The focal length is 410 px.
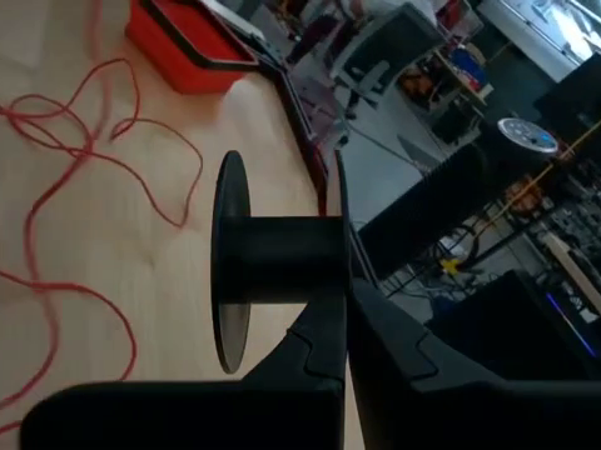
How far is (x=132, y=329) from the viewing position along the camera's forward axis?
234 mm

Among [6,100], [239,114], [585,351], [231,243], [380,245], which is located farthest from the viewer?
[585,351]

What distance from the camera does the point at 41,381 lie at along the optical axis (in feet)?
0.620

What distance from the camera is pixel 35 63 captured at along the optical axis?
315 mm

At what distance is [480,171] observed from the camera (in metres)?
0.847

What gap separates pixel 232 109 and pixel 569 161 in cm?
224.2

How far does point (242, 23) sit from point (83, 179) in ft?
1.654

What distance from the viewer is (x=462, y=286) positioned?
2318mm

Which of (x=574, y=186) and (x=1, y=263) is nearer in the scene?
(x=1, y=263)

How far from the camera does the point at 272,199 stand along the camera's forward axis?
421 mm

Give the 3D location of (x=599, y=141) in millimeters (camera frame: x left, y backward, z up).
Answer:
(-1517, -2027, 423)

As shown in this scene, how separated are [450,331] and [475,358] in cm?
16.2

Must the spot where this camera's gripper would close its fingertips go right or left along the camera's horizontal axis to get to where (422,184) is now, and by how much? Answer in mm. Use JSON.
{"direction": "right", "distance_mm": 275}

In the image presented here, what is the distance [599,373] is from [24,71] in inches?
83.69

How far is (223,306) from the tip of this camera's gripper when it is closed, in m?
0.037

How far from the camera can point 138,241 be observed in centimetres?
27.5

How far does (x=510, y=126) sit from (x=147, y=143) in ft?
2.528

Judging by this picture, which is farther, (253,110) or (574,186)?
(574,186)

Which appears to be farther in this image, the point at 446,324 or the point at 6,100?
the point at 446,324

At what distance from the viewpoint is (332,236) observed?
0.125 m

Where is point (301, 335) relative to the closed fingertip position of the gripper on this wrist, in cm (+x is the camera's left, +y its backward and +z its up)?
(1.2, 3.8, 0.0)

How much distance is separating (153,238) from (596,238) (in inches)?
101.03

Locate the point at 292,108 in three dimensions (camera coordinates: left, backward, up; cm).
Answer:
(1.2, -58.3, 16.7)

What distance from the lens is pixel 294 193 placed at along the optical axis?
1.522 ft

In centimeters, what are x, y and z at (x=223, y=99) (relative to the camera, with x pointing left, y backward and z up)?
(9.2, -48.9, 15.1)

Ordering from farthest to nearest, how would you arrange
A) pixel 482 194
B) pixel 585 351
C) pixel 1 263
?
pixel 585 351
pixel 482 194
pixel 1 263

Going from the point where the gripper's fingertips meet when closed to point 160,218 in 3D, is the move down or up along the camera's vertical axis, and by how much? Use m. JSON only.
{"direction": "up", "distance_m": 0.024}
